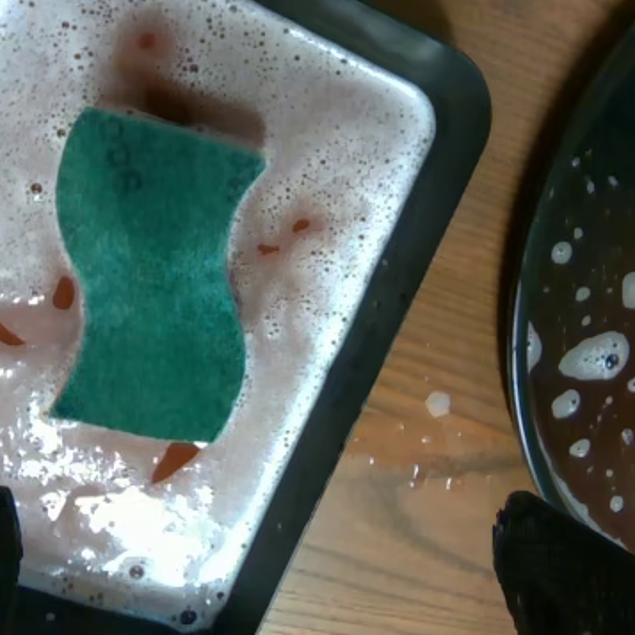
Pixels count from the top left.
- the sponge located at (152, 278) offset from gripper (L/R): 3.7 centimeters left
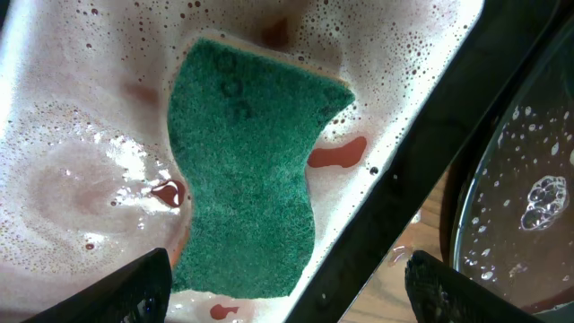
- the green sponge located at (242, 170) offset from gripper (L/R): 1.8 centimeters left
